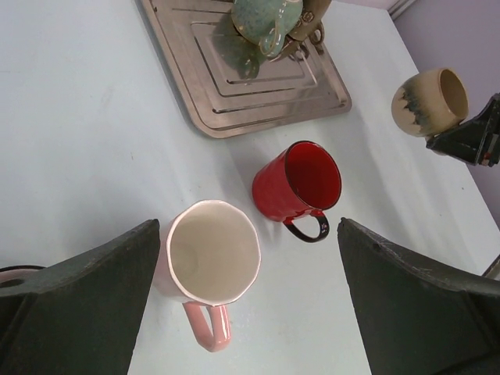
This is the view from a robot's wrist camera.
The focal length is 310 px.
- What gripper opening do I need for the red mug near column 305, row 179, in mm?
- 95 mm
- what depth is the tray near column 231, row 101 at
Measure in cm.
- 44.5 cm
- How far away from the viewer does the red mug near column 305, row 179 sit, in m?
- 0.426 m
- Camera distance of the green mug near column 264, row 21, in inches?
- 18.2 in
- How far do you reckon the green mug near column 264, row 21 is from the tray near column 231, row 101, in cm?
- 13.7 cm
